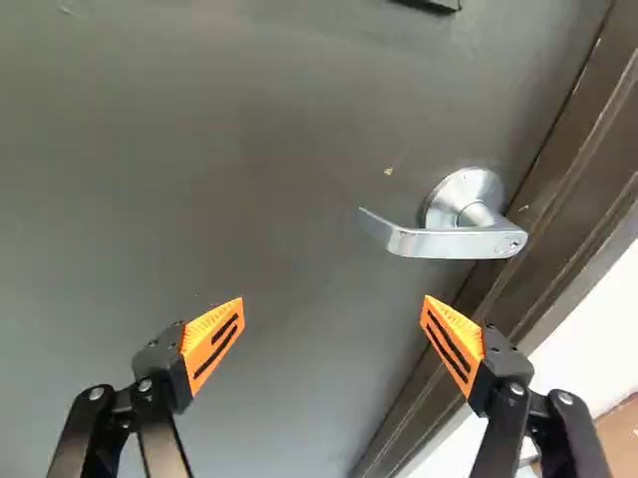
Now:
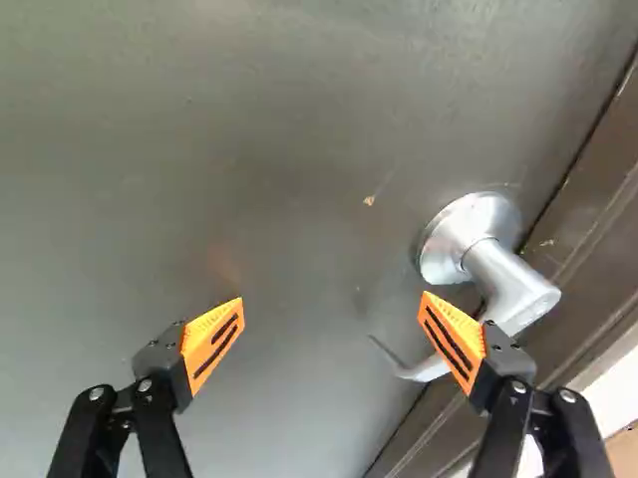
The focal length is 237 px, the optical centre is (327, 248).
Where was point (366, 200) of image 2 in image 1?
[386, 171]
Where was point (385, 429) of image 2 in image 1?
[391, 387]
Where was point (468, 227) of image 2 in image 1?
[461, 193]
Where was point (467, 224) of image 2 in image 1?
[460, 191]
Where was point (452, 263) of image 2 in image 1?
[449, 222]
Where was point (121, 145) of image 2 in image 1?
[229, 125]
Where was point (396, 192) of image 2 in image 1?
[408, 165]
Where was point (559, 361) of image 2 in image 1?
[534, 302]
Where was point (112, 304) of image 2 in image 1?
[199, 244]
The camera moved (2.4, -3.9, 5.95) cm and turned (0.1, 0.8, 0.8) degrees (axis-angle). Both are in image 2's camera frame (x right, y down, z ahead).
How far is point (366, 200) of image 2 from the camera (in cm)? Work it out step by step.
Same point in image 1: (386, 171)
Lens distortion: small
With the camera's turn undone = (386, 171) rotated by (-0.1, -0.8, -0.8) degrees = (381, 171)
Disparity in y = 171 - 200 = -29 px
Pixels from centre = 171 - 248 = -77 px
Depth = (focal length × move down - pixels from centre × move ahead) / disparity = (237 × (-3.9) - (-77) × 5.95) / (-29) = (-924.3 - (-458.15)) / (-29) = -466.15 / (-29) = 16.1 cm
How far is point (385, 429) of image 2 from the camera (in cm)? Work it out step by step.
Same point in image 1: (391, 387)
Lens distortion: small
With the camera's turn undone = (391, 387) rotated by (-0.1, -0.8, -0.8) degrees = (389, 386)
Disparity in y = 386 - 429 = -43 px
Pixels from centre = 386 - 248 = 138 px
Depth = (focal length × move down - pixels from centre × move ahead) / disparity = (237 × (-3.9) - 138 × 5.95) / (-43) = (-924.3 - 821.1) / (-43) = -1745.4 / (-43) = 40.6 cm
